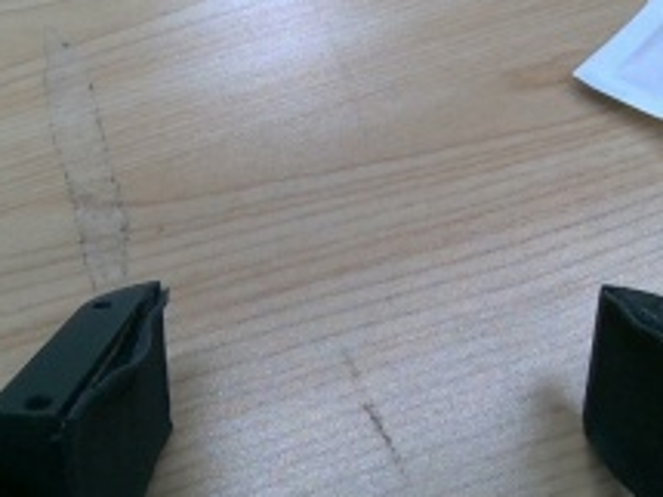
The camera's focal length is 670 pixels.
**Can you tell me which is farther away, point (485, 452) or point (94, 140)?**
point (94, 140)

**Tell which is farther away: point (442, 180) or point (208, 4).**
point (208, 4)

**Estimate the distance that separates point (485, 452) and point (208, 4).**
around 5 in

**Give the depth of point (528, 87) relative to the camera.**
around 6 in

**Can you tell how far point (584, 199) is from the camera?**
around 5 in

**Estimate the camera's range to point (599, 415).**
around 4 in

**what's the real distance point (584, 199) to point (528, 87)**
around 1 in

